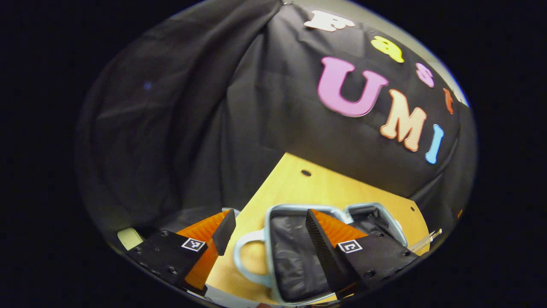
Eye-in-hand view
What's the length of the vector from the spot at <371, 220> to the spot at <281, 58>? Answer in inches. approximately 34.2 in
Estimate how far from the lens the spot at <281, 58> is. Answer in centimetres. approximately 49.2 cm
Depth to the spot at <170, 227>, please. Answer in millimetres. approximately 523 mm
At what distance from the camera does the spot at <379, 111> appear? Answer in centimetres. approximately 46.8 cm
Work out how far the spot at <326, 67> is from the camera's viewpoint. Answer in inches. approximately 18.0 in
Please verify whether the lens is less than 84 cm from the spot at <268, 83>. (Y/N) Y
